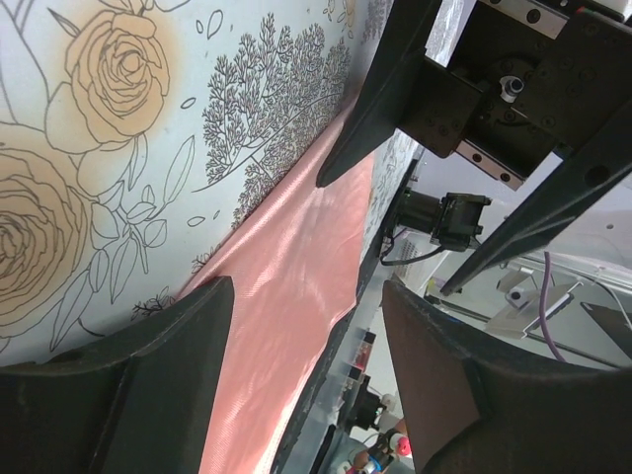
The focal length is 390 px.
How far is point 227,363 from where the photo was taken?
181mm

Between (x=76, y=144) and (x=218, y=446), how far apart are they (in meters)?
0.18

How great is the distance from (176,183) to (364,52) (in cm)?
16.6

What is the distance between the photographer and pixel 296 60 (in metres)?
0.15

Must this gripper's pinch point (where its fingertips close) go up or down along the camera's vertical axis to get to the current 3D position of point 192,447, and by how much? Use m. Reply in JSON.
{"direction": "down", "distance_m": 0.038}

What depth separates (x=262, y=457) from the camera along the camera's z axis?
0.29 m

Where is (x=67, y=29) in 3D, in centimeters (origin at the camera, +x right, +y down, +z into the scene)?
(-4.3, -3.7, 6.8)

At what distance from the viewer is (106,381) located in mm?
60

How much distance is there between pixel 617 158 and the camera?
0.16m

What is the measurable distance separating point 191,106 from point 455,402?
0.313ft

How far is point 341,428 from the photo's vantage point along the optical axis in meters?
1.16

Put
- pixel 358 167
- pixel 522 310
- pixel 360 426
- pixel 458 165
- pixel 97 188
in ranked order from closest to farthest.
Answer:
pixel 97 188 → pixel 358 167 → pixel 458 165 → pixel 522 310 → pixel 360 426

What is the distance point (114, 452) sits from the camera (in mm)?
67

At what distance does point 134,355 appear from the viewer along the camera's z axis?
74mm

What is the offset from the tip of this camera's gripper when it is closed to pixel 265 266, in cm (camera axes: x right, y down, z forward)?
(-1.9, -0.6, 3.5)

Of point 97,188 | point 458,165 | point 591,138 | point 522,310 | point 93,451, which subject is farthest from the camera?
point 522,310

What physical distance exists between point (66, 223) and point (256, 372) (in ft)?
0.54

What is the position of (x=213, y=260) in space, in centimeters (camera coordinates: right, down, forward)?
(-3.4, 0.7, 14.1)

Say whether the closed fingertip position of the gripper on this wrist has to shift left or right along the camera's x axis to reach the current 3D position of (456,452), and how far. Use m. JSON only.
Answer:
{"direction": "right", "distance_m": 0.031}

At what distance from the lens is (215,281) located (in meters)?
0.14

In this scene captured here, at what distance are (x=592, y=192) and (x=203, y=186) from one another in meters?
0.18

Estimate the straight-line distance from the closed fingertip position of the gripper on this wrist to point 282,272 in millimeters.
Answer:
61

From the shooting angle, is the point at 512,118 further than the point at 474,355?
Yes

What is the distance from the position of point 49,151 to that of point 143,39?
3.2 centimetres

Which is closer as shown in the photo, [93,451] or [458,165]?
[93,451]

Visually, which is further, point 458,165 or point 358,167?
point 458,165

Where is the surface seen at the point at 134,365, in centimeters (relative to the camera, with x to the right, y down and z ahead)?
(-3.2, 2.3, 7.0)
